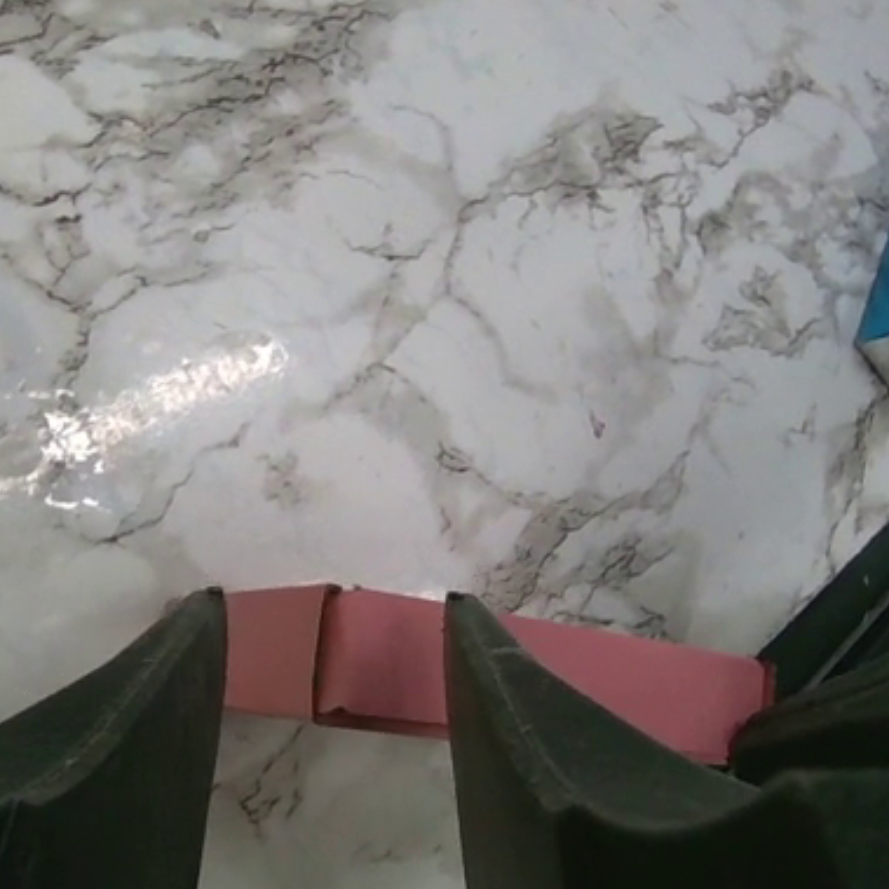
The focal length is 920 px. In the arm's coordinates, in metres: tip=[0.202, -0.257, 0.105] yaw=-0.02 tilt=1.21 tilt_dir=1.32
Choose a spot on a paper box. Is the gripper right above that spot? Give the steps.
Paper box: pixel (390, 660)
Spot straight below the gripper: (286, 627)
Gap right in the picture: about 0.018 m
Gap up in the picture: about -0.006 m
Picture right, in the arm's axes = (cos(yaw), sin(yaw)) = (cos(-0.02), sin(-0.02)) = (1.000, -0.020)
Picture up, in the arm's axes = (-sin(yaw), cos(yaw)) = (0.020, 1.000)
Move = gap right * picture right + gap up * picture up = 0.018 * (1.000, -0.020) + (-0.006) * (0.020, 1.000) = (0.018, -0.006) m
Target = tip + move = (0.202, -0.257) + (0.018, -0.006) = (0.220, -0.263) m
Length of the move = sqrt(0.018^2 + (-0.006)^2) = 0.019 m
Lined up (within 0.02 m)? 0.019 < 0.02, so yes
